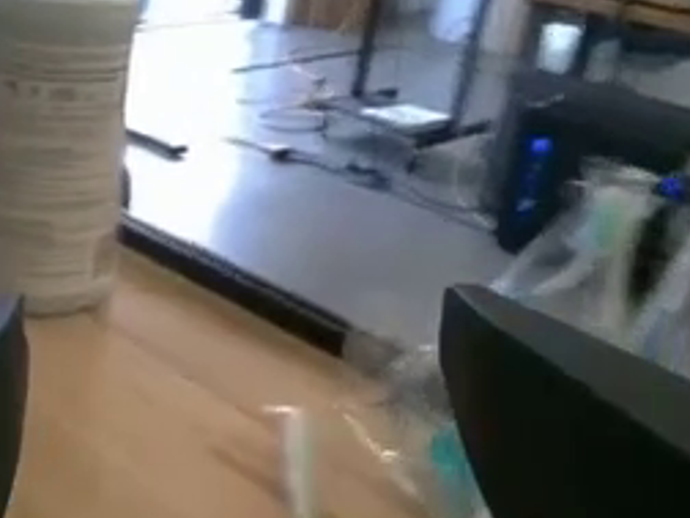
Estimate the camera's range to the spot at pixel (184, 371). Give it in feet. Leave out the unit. 1.8
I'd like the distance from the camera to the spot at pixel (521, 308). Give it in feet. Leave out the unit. 0.3
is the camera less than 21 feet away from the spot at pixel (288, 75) yes
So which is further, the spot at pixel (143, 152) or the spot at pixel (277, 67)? spot at pixel (277, 67)
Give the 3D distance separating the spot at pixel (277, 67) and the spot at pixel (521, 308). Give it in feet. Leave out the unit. 15.3
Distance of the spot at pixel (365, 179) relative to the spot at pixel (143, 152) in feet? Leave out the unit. 2.8
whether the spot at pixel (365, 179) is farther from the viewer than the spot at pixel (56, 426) yes
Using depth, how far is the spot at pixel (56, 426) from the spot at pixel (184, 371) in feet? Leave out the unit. 0.3
